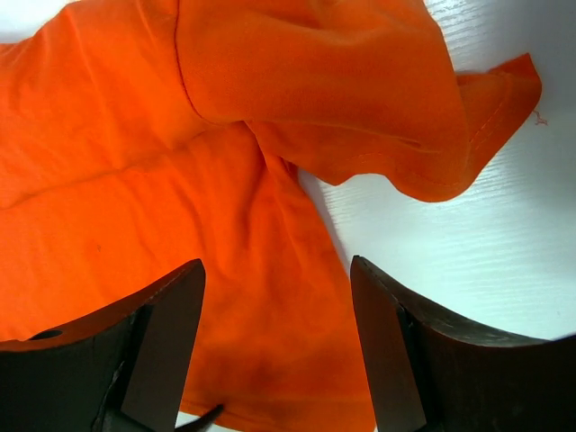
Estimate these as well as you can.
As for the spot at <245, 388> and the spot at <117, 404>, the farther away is the spot at <245, 388>.
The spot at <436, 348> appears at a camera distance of 6.3 centimeters.
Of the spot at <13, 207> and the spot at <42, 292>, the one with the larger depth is the spot at <42, 292>.
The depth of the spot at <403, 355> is 8.1 centimeters.
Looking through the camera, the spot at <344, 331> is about 24.5 centimeters away.
